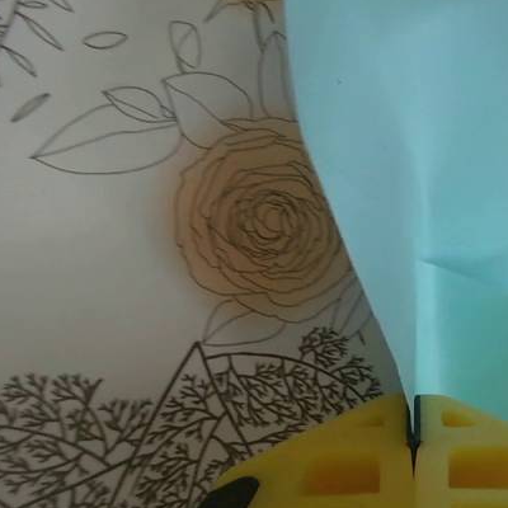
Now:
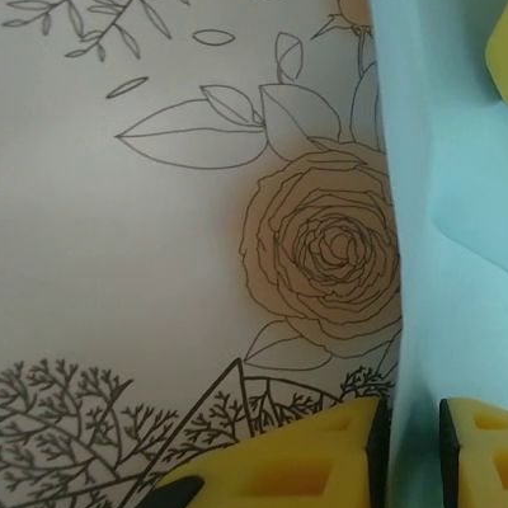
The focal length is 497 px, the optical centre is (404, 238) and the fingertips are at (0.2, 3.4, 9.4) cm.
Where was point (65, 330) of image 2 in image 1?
[25, 344]
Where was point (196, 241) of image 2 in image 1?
[132, 242]
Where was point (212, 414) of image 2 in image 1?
[183, 395]
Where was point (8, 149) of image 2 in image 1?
out of view
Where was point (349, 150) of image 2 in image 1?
[265, 126]
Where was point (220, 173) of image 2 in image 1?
[141, 173]
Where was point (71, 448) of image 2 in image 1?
[60, 449]
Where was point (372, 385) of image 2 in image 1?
[328, 342]
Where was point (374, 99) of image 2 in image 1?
[279, 70]
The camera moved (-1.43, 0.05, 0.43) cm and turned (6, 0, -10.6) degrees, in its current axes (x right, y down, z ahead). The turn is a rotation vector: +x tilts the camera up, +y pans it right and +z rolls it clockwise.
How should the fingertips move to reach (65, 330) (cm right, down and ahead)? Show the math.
Match in image 1: (25, 344)
Lens distortion: small
With the camera's turn undone = (25, 344) rotated by (-6, 0, 10.6) degrees = (-1, 325)
Disparity in x = -1 - 65 = -66 px
Pixels from centre = -1 - 404 = -405 px
Depth = (focal length · move right - pixels from centre · move ahead) / disparity = (497 · (-1.43) - (-405) · 0.43) / (-66) = (-710.71 - (-174.15)) / (-66) = -536.56 / (-66) = 8.1 cm
Right of the camera = (x - centre x) · depth / focal length = (65 - 404) · 8.1 / 497 = -5.5 cm
Down from the camera = (y - centre y) · depth / focal length = (330 - 238) · 8.1 / 497 = 1.5 cm
From the fingertips = (right, down, depth) - fingertips = (-5.5, 1.5, 8.1) - (0.2, 3.4, 9.4) = (-5.7, -1.9, -1.3) cm
Between the fingers? no
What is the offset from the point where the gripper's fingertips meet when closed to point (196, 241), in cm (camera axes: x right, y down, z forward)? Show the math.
Match in image 1: (132, 242)
Lens distortion: small
With the camera's turn undone = (132, 242) rotated by (-6, 0, 10.6) degrees = (131, 244)
Disparity in x = 131 - 196 = -65 px
Pixels from centre = 131 - 404 = -273 px
Depth = (focal length · move right - pixels from centre · move ahead) / disparity = (497 · (-1.43) - (-273) · 0.43) / (-65) = (-710.71 - (-117.39)) / (-65) = -593.32 / (-65) = 9.1 cm
Right of the camera = (x - centre x) · depth / focal length = (196 - 404) · 9.1 / 497 = -3.8 cm
Down from the camera = (y - centre y) · depth / focal length = (241 - 238) · 9.1 / 497 = 0.1 cm
From the fingertips = (right, down, depth) - fingertips = (-3.8, 0.1, 9.1) - (0.2, 3.4, 9.4) = (-4.0, -3.3, -0.3) cm
Between the fingers? no
